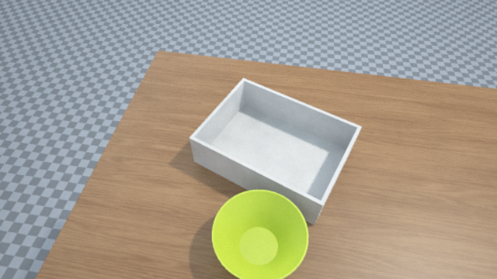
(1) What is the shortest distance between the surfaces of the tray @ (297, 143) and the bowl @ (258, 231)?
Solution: 7 millimetres
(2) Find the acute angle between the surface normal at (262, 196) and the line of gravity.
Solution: 58 degrees
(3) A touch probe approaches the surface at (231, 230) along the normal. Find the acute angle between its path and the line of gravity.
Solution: 55 degrees
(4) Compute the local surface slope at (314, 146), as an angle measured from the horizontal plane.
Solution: 0 degrees
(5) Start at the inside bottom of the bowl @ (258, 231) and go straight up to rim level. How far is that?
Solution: 36 millimetres
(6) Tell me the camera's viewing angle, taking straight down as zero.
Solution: 38 degrees
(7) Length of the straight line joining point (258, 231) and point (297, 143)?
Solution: 131 millimetres
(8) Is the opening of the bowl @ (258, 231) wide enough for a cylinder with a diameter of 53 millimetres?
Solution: yes
